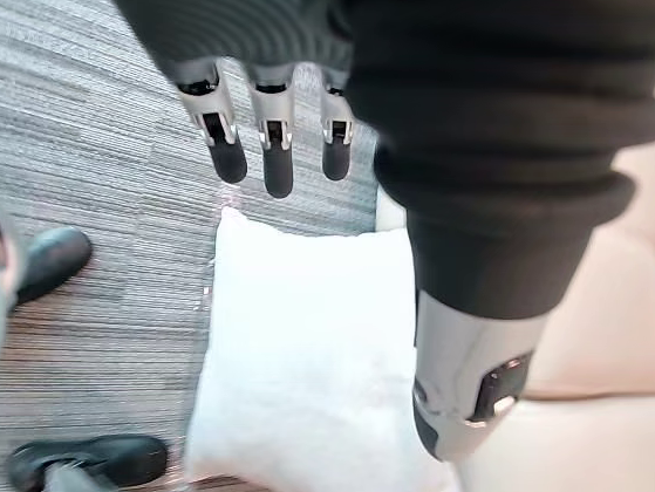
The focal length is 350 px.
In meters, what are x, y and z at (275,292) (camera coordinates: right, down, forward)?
(-0.072, 0.064, 0.487)

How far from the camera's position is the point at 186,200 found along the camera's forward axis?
563 millimetres

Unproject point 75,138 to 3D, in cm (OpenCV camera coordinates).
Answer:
(-36.5, -15.5, 52.3)

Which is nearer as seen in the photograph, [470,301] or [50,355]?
[470,301]

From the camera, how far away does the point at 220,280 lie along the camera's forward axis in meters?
0.560

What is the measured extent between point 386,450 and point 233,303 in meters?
0.302

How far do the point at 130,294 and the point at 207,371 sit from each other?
0.523ft

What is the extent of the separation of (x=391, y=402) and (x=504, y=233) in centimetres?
32.9

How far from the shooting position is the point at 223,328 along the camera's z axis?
20.77 inches

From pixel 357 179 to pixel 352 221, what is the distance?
0.293 ft

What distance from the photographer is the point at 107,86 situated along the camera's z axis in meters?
0.548

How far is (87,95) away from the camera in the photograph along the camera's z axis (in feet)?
1.759

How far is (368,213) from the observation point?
0.722 metres

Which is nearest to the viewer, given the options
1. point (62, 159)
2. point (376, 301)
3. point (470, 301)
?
point (470, 301)

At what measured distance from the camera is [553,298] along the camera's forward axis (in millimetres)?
65

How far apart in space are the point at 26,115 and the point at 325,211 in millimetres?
461

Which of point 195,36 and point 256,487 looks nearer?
point 195,36

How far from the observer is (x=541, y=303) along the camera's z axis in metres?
0.064

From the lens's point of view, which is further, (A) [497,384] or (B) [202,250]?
(B) [202,250]

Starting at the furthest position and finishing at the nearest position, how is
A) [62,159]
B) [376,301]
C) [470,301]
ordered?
1. [62,159]
2. [376,301]
3. [470,301]

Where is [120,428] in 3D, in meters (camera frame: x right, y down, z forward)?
(-0.289, 0.253, 0.487)

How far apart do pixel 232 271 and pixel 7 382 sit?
31.2cm

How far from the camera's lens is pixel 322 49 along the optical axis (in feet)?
0.221
